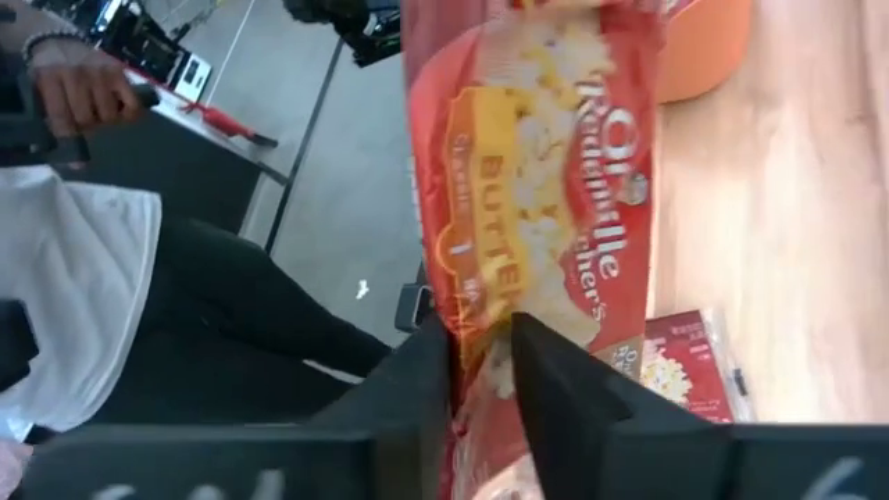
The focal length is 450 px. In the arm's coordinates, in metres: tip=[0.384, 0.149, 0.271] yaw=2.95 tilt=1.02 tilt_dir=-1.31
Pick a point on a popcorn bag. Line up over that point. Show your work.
Popcorn bag: at (529, 70)
Going straight down, the gripper lands at: (484, 329)
Gap right in the image ≈ 0.028 m
Gap up in the image ≈ 0.049 m
Image right, in the arm's axes = (cos(yaw), sin(yaw)) = (cos(2.95), sin(2.95)) = (-0.982, 0.190)
Image up, in the arm's axes = (-sin(yaw), cos(yaw)) = (-0.190, -0.982)
Move = gap right × image right + gap up × image up = 0.028 × (-0.982, 0.190) + 0.049 × (-0.190, -0.982) = (-0.037, -0.043) m
New position = tip + move = (0.384, 0.149) + (-0.037, -0.043) = (0.347, 0.106) m
Distance to move = √((-0.037)² + (-0.043)²) = 0.057 m
Lined up already (within 0.02 m)? 0.057 ≥ 0.02, so no
